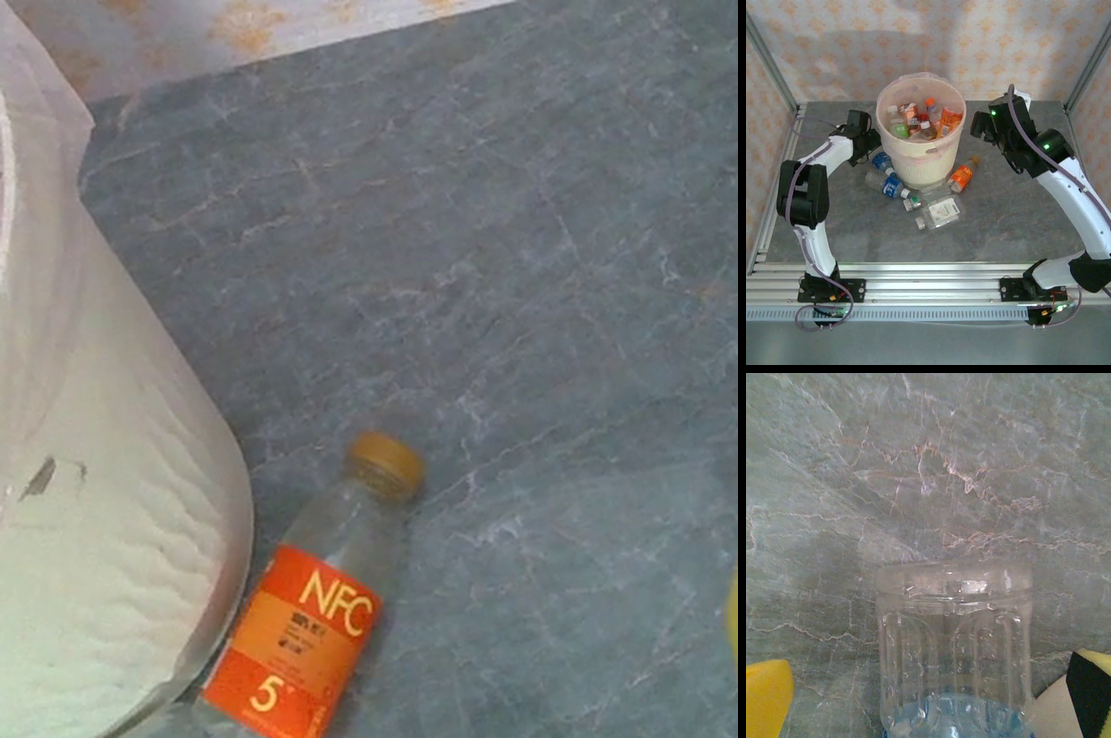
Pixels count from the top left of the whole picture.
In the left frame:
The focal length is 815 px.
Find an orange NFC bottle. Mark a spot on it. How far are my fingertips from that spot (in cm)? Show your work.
Where the fingertips would meet: at (327, 577), depth ~ 9.3 cm
Orange NFC bottle: at (310, 601), depth ~ 36.9 cm
Forward = object depth - fingertip depth = 36.9 - 9.3 = 27.6 cm
Right of the fingertips ~ -0.7 cm
Down from the fingertips ~ 11.5 cm
Straight-line distance = sqrt(forward**2 + right**2 + down**2) = sqrt(27.6**2 + (-0.7)**2 + 11.5**2) = 29.9 cm
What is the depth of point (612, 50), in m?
0.562
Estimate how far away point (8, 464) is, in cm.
19.3
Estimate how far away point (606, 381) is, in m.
0.452
